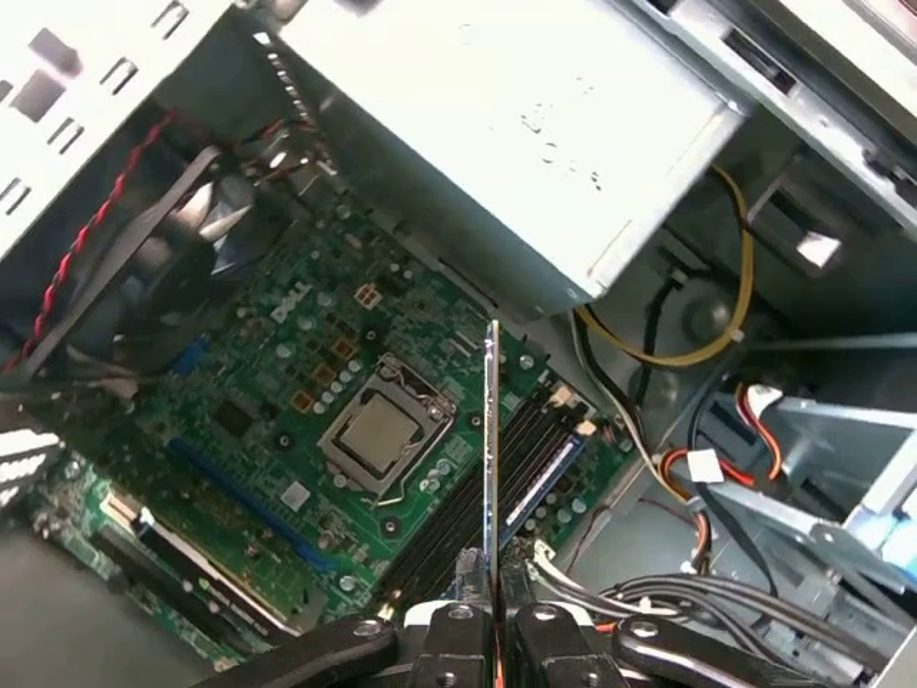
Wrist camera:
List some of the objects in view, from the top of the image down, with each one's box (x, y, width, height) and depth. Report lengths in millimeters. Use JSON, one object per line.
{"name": "black cooling fan", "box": [66, 176, 203, 198], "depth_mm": 212}
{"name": "green motherboard", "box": [30, 196, 599, 429], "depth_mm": 313}
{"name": "black cable bundle", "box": [633, 277, 48, 130], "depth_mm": 332}
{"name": "black cable bundle", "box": [573, 312, 73, 129], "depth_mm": 312}
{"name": "black cable bundle", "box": [602, 575, 286, 96], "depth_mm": 266}

